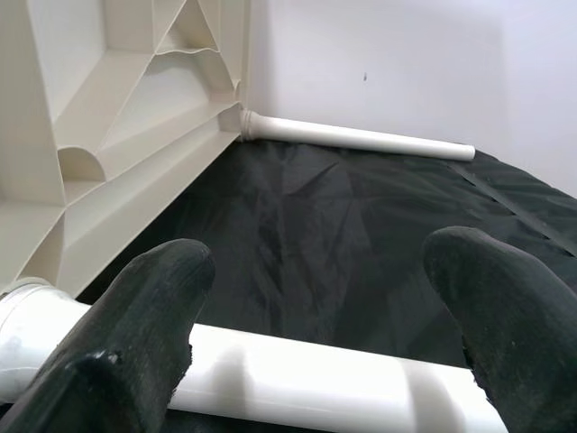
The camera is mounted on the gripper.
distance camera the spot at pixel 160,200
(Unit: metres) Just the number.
0.317
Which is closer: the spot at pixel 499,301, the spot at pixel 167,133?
spot at pixel 499,301
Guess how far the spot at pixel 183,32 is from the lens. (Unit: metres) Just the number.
0.335
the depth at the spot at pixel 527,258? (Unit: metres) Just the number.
0.072
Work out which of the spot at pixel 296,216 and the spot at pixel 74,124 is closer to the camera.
spot at pixel 74,124
